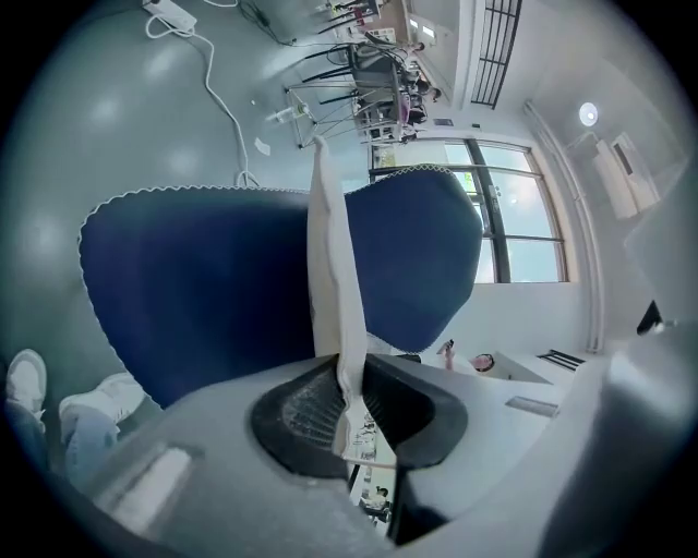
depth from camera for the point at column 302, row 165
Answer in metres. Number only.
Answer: 0.89
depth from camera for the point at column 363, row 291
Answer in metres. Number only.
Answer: 0.38
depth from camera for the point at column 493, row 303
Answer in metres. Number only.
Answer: 2.09
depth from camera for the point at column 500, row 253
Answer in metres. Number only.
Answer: 2.32
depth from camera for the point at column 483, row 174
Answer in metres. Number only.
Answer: 2.47
